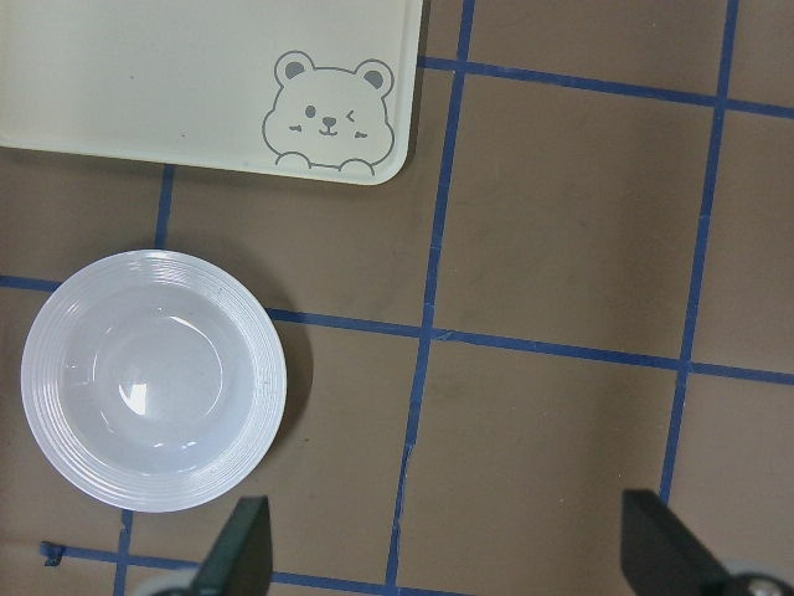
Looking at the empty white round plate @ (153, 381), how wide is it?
22.1cm

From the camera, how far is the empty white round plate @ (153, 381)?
50.8cm

